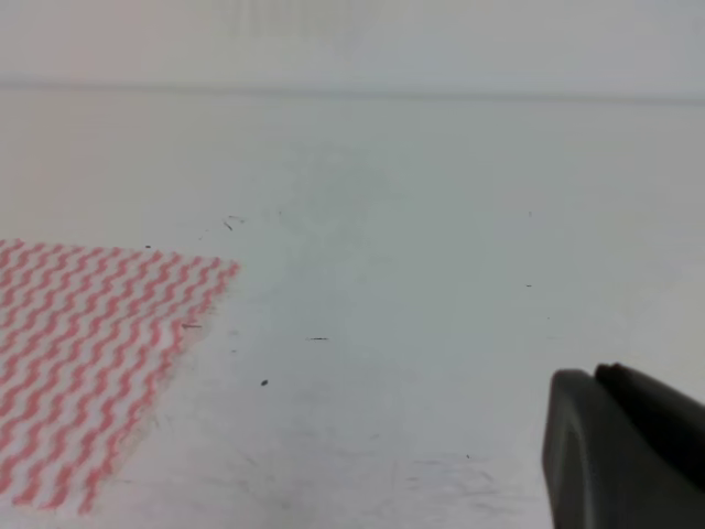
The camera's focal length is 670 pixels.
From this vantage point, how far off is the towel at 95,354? I'd estimate 36.7 cm.
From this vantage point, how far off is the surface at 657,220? I'd estimate 47.1 cm.
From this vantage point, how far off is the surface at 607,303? I'd estimate 39.4 cm.
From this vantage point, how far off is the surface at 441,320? I'd estimate 38.5 cm.
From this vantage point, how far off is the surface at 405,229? I'd estimate 47.1 cm.
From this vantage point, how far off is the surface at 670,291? I'd estimate 40.3 cm.
